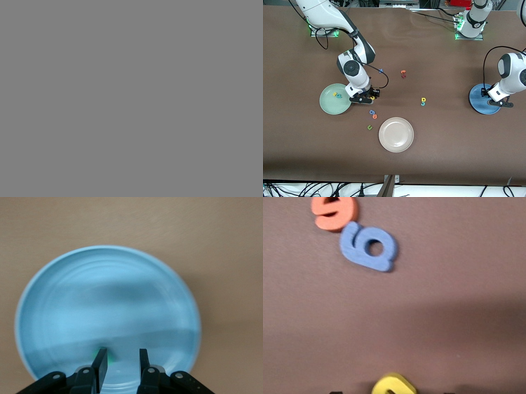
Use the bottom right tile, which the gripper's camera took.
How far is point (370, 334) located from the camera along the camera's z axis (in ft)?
0.57

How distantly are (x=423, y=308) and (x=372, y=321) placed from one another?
3.4cm

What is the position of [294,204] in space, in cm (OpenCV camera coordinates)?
(-6.3, -5.7, 17.8)

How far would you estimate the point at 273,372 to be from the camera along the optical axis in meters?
0.19

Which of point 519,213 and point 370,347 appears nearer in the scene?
point 519,213

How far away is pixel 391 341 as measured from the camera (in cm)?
17.3

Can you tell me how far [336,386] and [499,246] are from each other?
137 millimetres

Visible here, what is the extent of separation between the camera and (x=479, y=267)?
0.528 ft

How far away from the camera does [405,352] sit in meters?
0.17

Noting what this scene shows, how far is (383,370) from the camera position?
0.575ft

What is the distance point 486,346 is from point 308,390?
0.400 ft

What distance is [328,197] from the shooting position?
0.17 meters

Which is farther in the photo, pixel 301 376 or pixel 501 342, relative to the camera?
pixel 301 376

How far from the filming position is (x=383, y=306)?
173mm

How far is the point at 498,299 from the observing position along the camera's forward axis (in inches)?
6.29

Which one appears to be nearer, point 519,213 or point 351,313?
point 519,213

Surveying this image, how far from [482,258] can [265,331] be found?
14.9 centimetres

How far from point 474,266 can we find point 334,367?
11.1 cm

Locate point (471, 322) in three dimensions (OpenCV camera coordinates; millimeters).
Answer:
(47, 16, 164)

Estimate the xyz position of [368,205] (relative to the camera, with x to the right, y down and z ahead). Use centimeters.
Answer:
(-1.6, -5.5, 17.0)
